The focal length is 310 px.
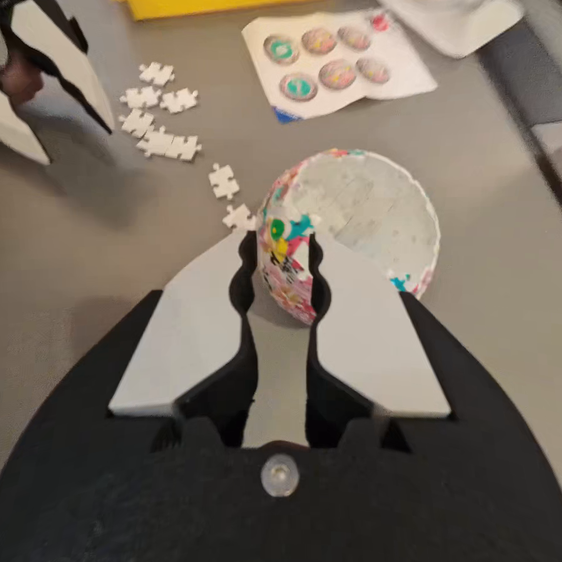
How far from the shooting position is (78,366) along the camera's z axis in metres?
0.07

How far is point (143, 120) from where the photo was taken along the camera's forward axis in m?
0.32

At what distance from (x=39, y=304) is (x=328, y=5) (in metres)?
0.49

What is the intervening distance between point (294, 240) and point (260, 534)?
0.472ft

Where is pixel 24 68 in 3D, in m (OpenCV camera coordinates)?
(-0.202, -0.169, 0.235)

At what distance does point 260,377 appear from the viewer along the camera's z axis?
0.27 m

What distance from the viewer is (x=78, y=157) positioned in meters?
0.30

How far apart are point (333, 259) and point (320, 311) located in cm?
1.8

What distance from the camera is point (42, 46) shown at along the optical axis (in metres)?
0.21

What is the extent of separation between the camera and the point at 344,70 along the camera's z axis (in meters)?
0.35

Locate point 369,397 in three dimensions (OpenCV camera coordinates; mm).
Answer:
(19, 24, 66)

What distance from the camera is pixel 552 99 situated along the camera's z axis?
0.38 meters

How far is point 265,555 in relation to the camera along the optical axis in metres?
0.04

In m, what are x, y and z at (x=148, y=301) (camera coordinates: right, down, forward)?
(-0.037, 0.005, 0.089)

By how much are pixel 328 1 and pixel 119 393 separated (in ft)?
1.73

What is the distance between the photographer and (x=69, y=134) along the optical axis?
31.0cm

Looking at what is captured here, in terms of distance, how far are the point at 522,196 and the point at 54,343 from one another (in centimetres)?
48.0

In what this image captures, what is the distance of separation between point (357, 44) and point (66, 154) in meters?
0.37
